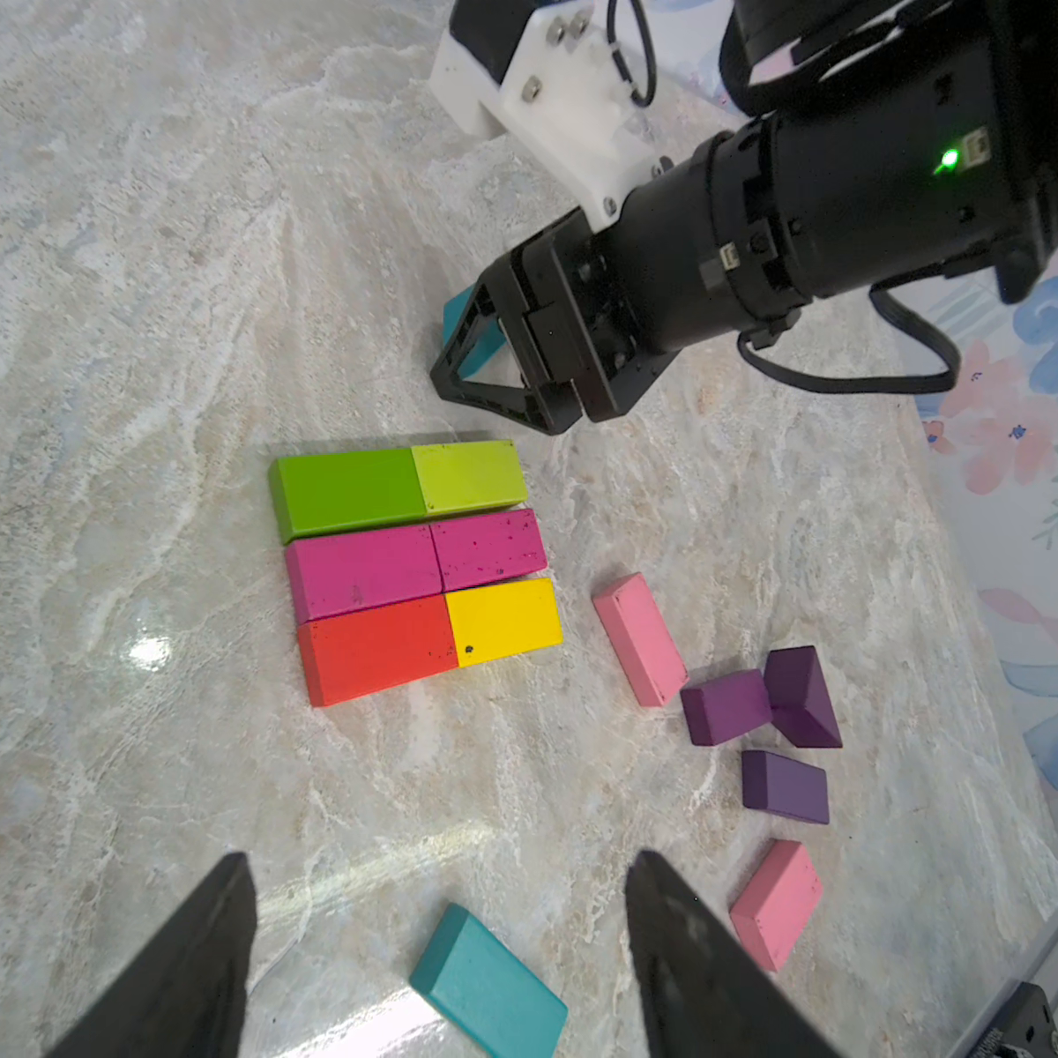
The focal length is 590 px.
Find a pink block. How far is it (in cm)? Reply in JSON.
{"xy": [639, 637], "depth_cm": 30.4}
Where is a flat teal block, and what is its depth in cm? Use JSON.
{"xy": [485, 984], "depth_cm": 21.8}
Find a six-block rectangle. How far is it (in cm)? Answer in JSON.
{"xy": [417, 567], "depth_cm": 24.7}
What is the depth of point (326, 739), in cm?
22.6
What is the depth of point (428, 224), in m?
0.32
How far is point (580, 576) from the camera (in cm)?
31.3
